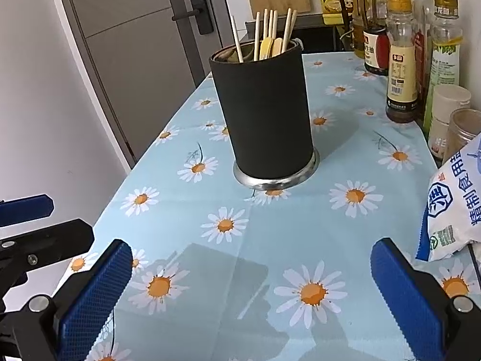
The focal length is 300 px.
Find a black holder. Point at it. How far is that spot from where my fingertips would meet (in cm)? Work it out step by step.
Where the fingertips would meet: pixel (253, 242), depth ≈ 12.9 cm
Black holder: pixel (262, 96), depth ≈ 30.9 cm
Ahead = object depth - fingertip depth = 30.9 - 12.9 = 18.0 cm
Right of the fingertips ≈ 1.1 cm
Down from the fingertips ≈ -10.4 cm
Distance = √(ahead² + right² + down²) = √(18.0² + 1.1² + (-10.4)²) = 20.8 cm
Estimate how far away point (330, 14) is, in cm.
106.0
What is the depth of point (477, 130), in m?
0.24
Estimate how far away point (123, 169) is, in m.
1.94
